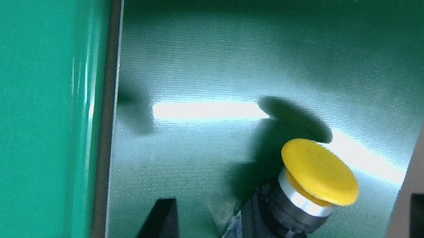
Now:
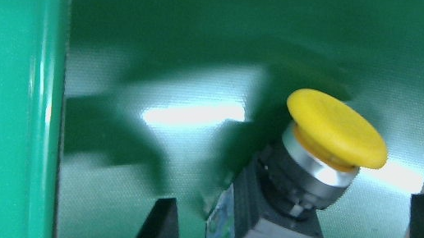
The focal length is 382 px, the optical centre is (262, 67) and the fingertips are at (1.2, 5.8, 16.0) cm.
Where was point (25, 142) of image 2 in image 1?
[70, 129]
